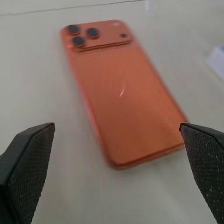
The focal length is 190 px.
If you stretched a string from the point at (31, 217) straight to the point at (145, 156), how long would it be? Roughly is fine. Answer: roughly 3 inches
I need to know which of the point at (87, 127) and the point at (31, 217) is farther from the camera. Answer: the point at (87, 127)
distance camera the point at (145, 156)
Roughly is fine. Answer: roughly 5 inches
How much extra distance from the camera does the point at (71, 97) have compared with the point at (214, 150)? Roughly is fine. Answer: roughly 4 inches
Is the point at (196, 138) in excess of 9 inches from the lens? True or false? Answer: false
Camera distance of the point at (174, 113)? Roughly is fine. Answer: roughly 6 inches
